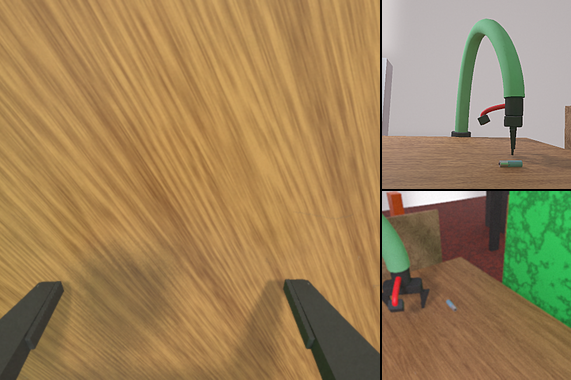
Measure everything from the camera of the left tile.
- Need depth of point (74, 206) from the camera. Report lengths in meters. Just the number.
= 0.096
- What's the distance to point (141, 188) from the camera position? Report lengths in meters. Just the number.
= 0.092
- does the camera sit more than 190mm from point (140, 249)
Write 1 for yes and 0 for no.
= 0
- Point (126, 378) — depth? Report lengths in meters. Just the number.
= 0.153
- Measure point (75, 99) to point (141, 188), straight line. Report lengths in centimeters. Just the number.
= 3.4
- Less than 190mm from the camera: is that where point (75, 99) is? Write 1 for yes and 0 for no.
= 1
